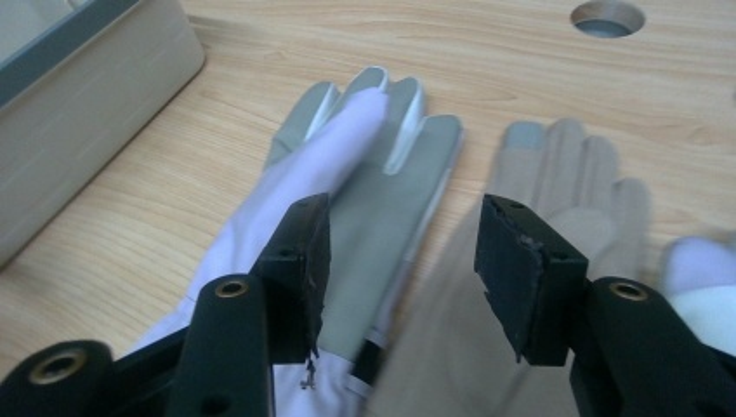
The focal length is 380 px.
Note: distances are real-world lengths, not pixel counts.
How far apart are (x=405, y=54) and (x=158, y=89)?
0.20 meters

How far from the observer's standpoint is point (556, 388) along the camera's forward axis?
0.494ft

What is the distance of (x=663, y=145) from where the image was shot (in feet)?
0.71

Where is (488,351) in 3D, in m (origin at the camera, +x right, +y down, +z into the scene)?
(0.053, 0.061, 0.162)

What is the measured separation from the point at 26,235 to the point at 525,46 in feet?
1.21

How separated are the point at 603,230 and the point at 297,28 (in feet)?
0.97

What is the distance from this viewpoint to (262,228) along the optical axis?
0.17 metres

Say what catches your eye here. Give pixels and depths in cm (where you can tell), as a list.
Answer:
- clear plastic bin [85,96]
- tan glove [563,190]: 19.3 cm

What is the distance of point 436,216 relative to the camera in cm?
21.3

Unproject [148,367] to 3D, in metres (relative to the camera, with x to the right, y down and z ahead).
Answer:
(-0.035, 0.025, 0.060)

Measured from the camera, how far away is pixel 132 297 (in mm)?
216

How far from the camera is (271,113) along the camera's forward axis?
0.927 ft

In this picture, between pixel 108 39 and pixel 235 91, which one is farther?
pixel 235 91

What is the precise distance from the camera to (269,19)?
354 mm

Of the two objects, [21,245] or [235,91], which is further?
[235,91]

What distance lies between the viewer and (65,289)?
226mm

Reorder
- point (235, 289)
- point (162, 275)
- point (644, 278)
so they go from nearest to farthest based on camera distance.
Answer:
point (235, 289) < point (644, 278) < point (162, 275)

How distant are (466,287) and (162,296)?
168mm
